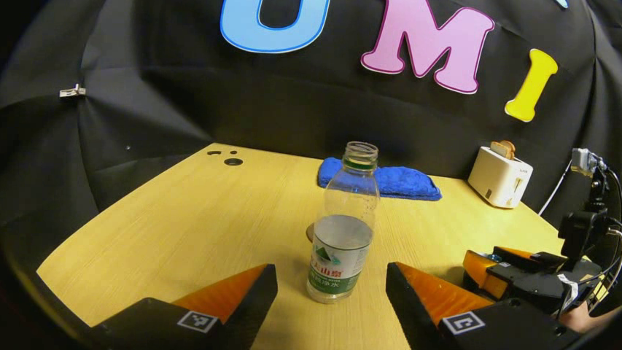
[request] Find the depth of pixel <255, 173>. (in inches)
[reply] Around 23.0 in.
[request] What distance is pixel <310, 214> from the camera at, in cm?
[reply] Around 45.2 cm.
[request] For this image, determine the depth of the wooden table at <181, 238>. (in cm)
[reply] Around 33.0 cm.
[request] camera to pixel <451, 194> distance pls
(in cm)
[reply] Around 60.3 cm.
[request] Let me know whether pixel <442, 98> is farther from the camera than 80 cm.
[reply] No.
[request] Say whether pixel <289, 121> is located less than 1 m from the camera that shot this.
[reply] Yes.
